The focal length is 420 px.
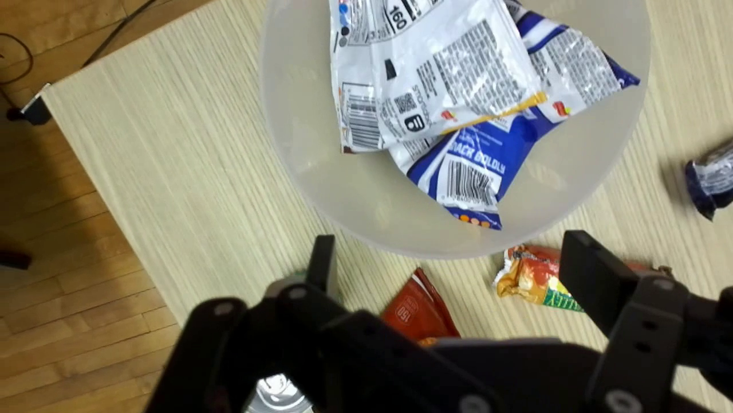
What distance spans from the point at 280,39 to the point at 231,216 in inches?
6.09

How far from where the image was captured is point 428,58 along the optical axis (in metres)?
0.220

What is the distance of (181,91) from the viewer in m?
0.307

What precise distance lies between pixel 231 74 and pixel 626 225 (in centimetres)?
31.6

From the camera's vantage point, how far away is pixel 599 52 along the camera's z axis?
0.700 feet

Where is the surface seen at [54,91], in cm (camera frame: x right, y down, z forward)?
(-23.5, -8.2, 31.1)

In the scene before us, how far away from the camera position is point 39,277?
3.760 feet

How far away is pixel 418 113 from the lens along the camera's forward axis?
0.235 metres

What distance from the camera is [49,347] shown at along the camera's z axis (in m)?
1.193

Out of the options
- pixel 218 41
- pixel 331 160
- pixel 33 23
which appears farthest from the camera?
pixel 33 23

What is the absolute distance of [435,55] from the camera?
21.7 cm

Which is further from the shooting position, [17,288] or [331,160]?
[17,288]

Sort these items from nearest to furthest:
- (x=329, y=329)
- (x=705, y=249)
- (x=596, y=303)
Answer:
(x=329, y=329), (x=596, y=303), (x=705, y=249)

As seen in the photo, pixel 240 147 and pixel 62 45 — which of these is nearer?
pixel 240 147

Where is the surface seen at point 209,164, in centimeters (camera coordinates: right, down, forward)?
(-12.3, -2.8, 31.9)

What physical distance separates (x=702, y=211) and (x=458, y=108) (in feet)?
0.687

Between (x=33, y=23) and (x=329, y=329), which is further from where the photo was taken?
(x=33, y=23)

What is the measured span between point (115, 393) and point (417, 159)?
1.369 metres

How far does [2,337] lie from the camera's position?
119.2 cm

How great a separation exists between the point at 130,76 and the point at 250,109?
0.296 ft

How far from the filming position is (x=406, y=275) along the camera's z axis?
334 millimetres

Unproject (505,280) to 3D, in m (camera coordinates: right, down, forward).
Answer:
(0.103, 0.060, 0.319)

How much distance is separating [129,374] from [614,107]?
1389 millimetres
